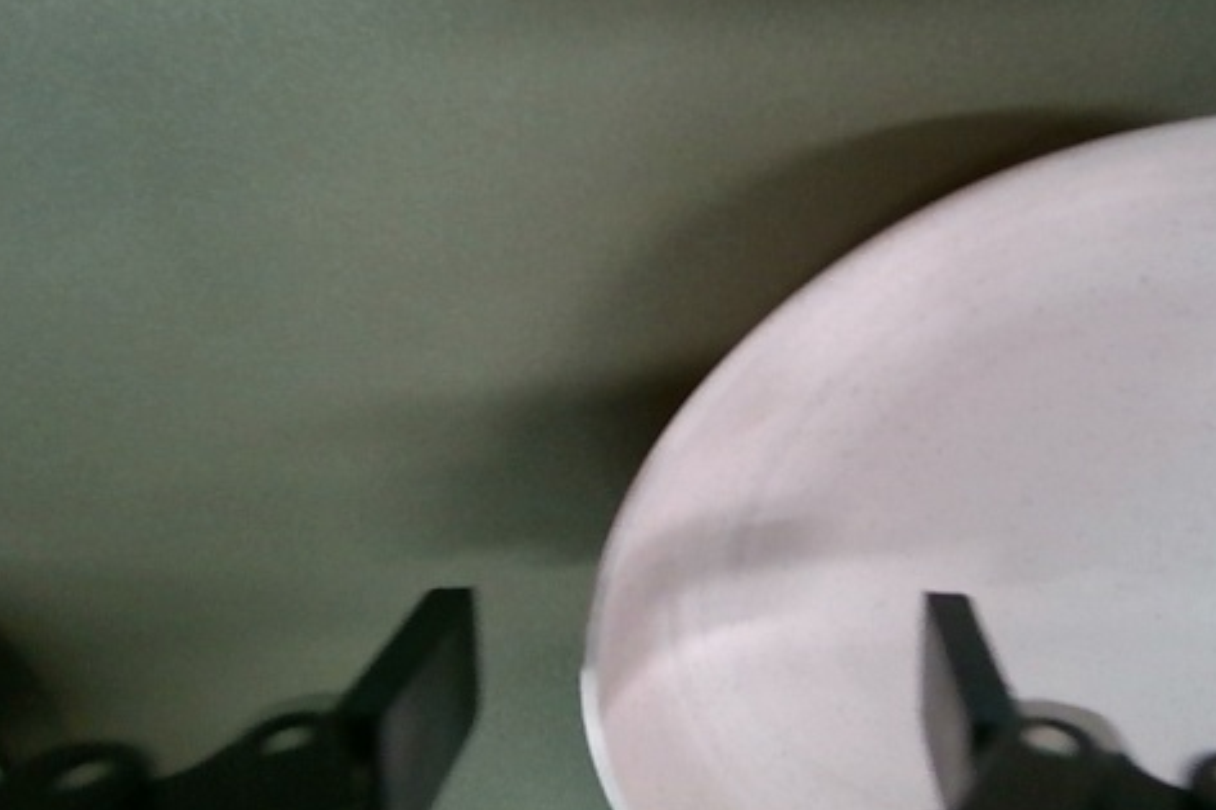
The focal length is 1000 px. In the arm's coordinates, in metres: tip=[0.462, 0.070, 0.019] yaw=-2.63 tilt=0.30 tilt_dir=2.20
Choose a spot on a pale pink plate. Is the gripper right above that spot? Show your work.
Pale pink plate: at (1137, 489)
Going straight down, the gripper lands at: (697, 619)
Offset right in the image ≈ 0.080 m
Offset up in the image ≈ 0.018 m
Image right, in the arm's axes = (cos(yaw), sin(yaw)) = (cos(-2.63), sin(-2.63)) = (-0.872, -0.490)
Image up, in the arm's axes = (-sin(yaw), cos(yaw)) = (0.490, -0.872)
Move = offset right × image right + offset up × image up = 0.080 × (-0.872, -0.490) + 0.018 × (0.490, -0.872) = (-0.061, -0.055) m
Target = tip + move = (0.462, 0.070) + (-0.061, -0.055) = (0.401, 0.015) m
Length of the move = √((-0.061)² + (-0.055)²) = 0.082 m
Lined up (within 0.02 m)? 0.082 ≥ 0.02, so no
